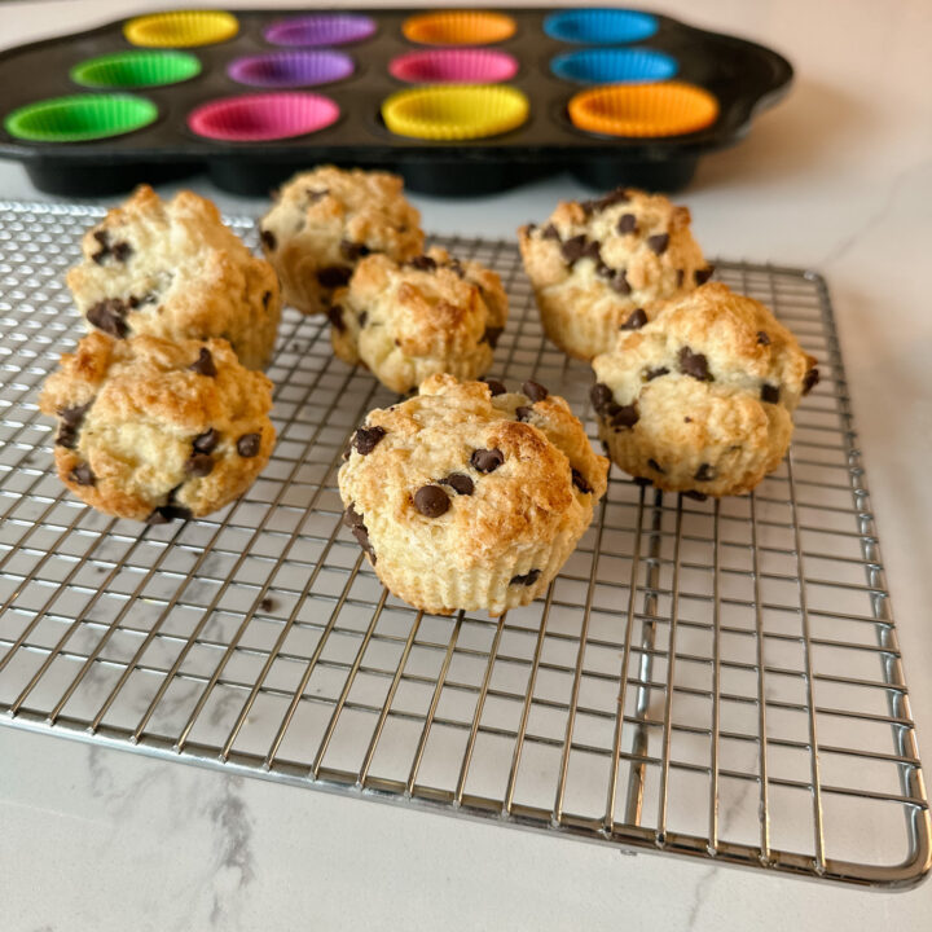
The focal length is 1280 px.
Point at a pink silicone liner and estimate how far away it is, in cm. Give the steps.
Pixel: (263, 117)
Opposite edges: (188, 122), (339, 110)
Size in the image = sqrt((339 - 188)^2 + (122 - 110)^2) = 151 px
True size: about 6.7 cm
Depth = focal length * true size / size in the image = 1280 * 6.7 / 151 = 56.8 cm
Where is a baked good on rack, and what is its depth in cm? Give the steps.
Pixel: (471, 493)
Opposite edges: (344, 522), (606, 462)
Size in the image = sqrt((606 - 344)^2 + (522 - 462)^2) = 269 px
True size: about 7.9 cm
Depth = focal length * true size / size in the image = 1280 * 7.9 / 269 = 37.6 cm
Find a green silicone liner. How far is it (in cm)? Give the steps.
Pixel: (136, 70)
Opposite edges: (69, 74), (199, 65)
Size in the image = sqrt((199 - 69)^2 + (74 - 65)^2) = 130 px
True size: about 6.2 cm
Depth = focal length * true size / size in the image = 1280 * 6.2 / 130 = 61.0 cm
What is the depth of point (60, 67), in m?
0.598
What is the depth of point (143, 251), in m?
0.436
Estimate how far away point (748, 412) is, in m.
0.402
